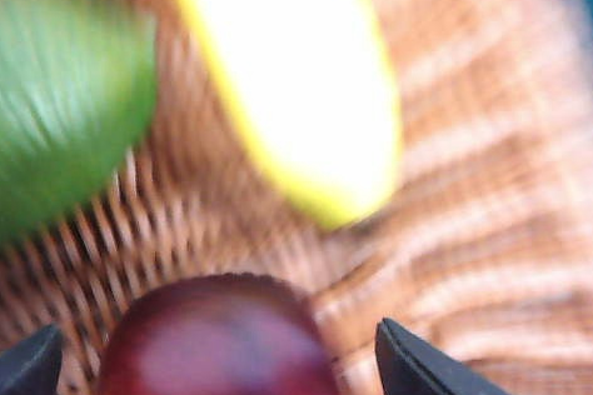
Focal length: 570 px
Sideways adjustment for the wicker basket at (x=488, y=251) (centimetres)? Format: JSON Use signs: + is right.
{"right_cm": 7.2}

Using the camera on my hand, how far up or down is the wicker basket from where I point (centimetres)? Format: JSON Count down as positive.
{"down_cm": -0.3}

